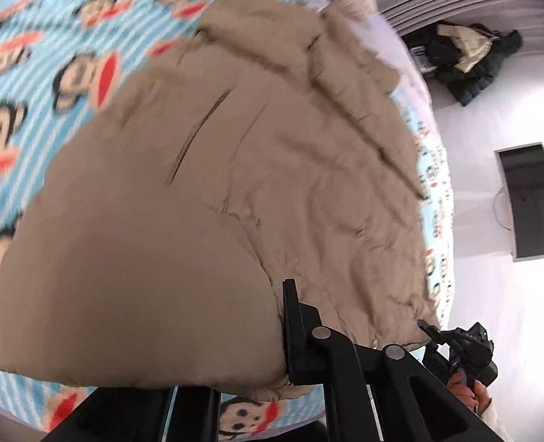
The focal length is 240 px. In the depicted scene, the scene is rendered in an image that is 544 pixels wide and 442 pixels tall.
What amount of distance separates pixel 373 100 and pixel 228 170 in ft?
1.05

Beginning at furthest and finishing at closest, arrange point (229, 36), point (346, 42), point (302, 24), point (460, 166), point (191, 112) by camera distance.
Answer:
point (460, 166), point (346, 42), point (302, 24), point (229, 36), point (191, 112)

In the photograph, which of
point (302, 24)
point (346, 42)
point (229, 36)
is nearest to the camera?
point (229, 36)

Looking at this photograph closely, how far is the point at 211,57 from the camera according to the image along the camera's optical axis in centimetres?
19.2

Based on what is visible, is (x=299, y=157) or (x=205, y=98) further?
(x=299, y=157)

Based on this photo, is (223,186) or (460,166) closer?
(223,186)

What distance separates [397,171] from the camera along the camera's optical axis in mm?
394

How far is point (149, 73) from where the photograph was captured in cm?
15.0

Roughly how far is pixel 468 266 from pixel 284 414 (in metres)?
1.53

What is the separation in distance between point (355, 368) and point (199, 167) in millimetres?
153

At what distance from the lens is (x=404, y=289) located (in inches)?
12.52

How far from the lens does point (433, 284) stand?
1.683 feet

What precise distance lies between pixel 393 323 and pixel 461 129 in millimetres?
1882

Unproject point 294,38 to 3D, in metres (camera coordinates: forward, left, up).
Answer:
(0.262, -0.032, 0.258)

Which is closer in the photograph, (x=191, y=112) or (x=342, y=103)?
(x=191, y=112)

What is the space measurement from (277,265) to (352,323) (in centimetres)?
10.7

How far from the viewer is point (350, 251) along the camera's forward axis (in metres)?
0.24

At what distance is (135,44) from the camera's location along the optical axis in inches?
6.42

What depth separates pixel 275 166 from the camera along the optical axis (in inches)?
8.09

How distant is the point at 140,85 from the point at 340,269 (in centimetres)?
23.9

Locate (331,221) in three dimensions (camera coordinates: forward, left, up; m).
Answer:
(0.231, -0.059, -0.001)

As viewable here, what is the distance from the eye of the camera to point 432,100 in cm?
156.4

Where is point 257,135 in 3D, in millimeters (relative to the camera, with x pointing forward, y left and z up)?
(203, 13, 76)
